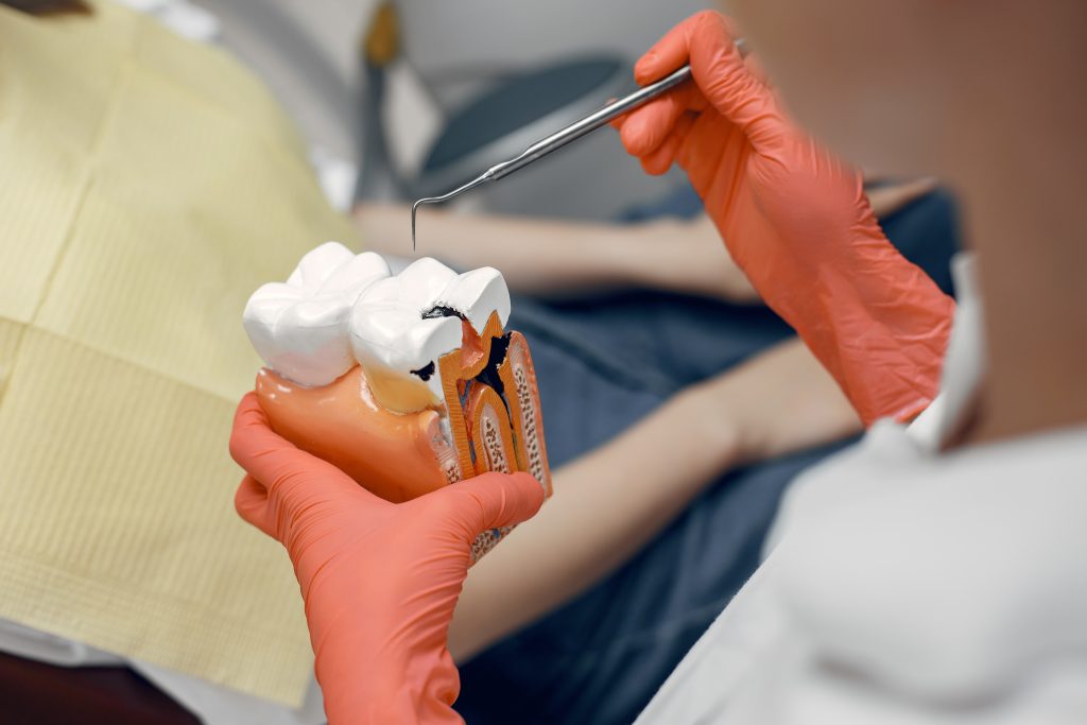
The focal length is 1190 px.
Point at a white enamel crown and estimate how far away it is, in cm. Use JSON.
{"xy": [371, 320], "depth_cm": 40.8}
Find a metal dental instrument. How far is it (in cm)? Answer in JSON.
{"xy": [561, 139], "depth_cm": 44.0}
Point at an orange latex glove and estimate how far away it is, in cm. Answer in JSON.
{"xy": [793, 223], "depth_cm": 47.4}
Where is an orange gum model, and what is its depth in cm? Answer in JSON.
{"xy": [431, 433], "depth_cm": 41.8}
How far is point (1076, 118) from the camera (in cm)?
28.5
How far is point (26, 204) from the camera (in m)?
0.51
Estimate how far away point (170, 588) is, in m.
0.51
